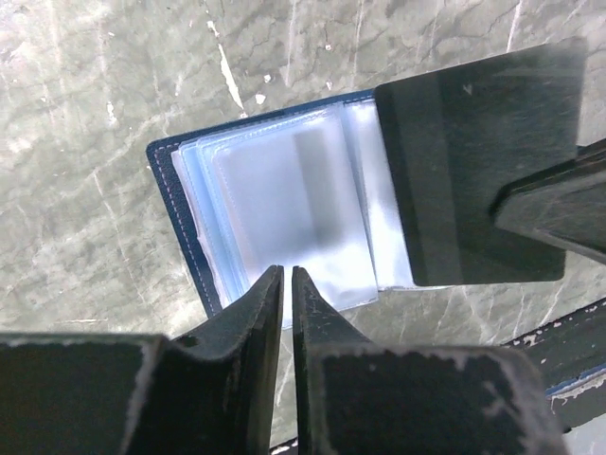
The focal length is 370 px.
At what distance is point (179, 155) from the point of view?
0.148 metres

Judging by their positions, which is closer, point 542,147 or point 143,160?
point 542,147

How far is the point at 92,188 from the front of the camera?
15.2 cm

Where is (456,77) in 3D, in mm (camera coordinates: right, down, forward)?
(42, -42, 101)

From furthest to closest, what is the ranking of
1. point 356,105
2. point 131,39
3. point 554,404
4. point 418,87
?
point 554,404 → point 356,105 → point 131,39 → point 418,87

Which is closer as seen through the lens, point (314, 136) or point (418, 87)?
point (418, 87)

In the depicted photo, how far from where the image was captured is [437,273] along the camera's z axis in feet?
0.463

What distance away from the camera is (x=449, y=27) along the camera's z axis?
16.4 cm

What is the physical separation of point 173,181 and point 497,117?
0.119 metres

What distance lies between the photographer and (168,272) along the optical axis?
0.567ft

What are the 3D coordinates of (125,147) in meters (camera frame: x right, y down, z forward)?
(-0.072, -0.034, 0.150)

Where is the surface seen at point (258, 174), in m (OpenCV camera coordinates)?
(-0.018, -0.023, 0.153)

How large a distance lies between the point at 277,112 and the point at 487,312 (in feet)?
0.584

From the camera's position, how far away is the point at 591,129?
0.201m

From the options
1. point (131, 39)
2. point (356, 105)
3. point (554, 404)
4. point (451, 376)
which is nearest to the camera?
point (451, 376)

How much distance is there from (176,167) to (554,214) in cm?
13.5

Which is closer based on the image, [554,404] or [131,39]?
[131,39]

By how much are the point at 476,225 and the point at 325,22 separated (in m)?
0.101

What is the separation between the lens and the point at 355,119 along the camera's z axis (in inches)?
6.23

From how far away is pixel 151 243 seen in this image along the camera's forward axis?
166 millimetres

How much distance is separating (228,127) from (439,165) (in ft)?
0.284

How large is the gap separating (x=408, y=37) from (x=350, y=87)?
33 mm

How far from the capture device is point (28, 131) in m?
0.140
